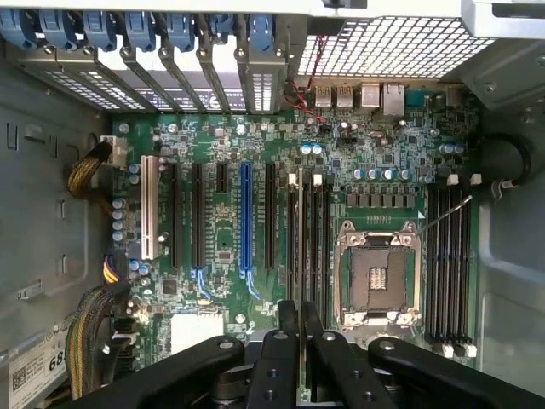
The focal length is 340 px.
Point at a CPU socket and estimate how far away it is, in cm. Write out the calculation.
Pixel: (376, 276)
Edge pixels: (377, 232), (377, 325)
Apparent span = 325 - 232 = 93 px
Actual span ≈ 8.2 cm
Depth = focal length × actual span / apparent span = 340 × 8.2 / 93 = 30.0 cm
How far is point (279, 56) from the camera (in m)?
0.18
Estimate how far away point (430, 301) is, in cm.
29.5
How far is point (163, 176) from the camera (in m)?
0.29
